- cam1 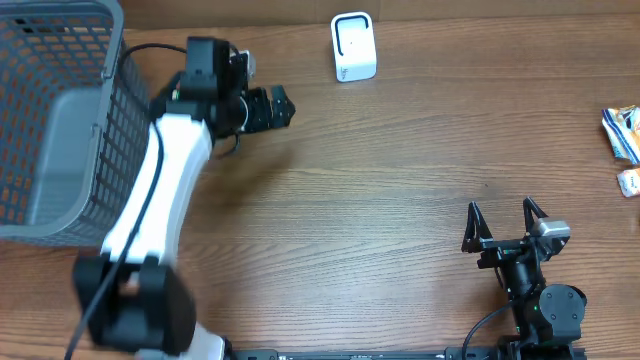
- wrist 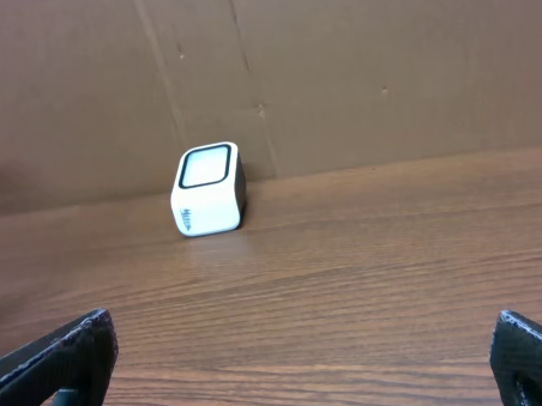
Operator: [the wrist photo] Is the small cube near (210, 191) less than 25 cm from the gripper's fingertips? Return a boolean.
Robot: False
